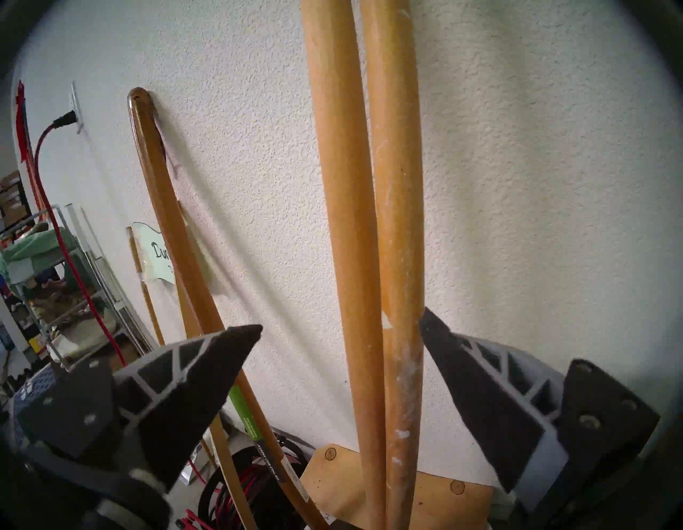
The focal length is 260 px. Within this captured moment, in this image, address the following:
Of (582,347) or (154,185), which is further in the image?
(154,185)

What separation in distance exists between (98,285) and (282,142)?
3.341 feet

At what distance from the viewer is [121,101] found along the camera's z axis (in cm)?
33.9

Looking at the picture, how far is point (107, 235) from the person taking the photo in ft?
2.083

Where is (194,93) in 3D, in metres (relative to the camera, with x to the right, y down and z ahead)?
(-0.166, -0.192, 0.269)

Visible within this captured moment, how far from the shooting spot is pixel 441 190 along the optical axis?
0.204 m

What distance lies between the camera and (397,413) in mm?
155

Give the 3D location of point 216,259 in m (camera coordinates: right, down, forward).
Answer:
(-0.191, -0.001, 0.401)

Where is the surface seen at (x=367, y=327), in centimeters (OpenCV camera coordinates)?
(2.0, 4.5, 17.2)

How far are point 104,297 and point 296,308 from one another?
952mm

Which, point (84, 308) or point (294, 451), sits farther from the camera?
point (84, 308)

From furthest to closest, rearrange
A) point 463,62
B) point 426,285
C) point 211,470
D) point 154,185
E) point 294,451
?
1. point 211,470
2. point 294,451
3. point 154,185
4. point 426,285
5. point 463,62

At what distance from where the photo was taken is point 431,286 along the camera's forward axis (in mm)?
249

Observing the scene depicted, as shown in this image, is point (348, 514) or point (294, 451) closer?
point (348, 514)

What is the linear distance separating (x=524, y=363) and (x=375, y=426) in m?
0.164

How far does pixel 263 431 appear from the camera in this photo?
341mm

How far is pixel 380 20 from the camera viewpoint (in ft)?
0.328

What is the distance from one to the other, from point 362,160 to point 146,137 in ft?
1.025

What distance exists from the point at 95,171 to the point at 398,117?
722 millimetres

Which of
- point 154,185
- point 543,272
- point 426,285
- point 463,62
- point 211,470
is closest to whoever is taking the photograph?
point 463,62

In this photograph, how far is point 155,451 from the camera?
5.3cm

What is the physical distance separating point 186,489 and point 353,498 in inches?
33.96

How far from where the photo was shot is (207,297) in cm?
32.6
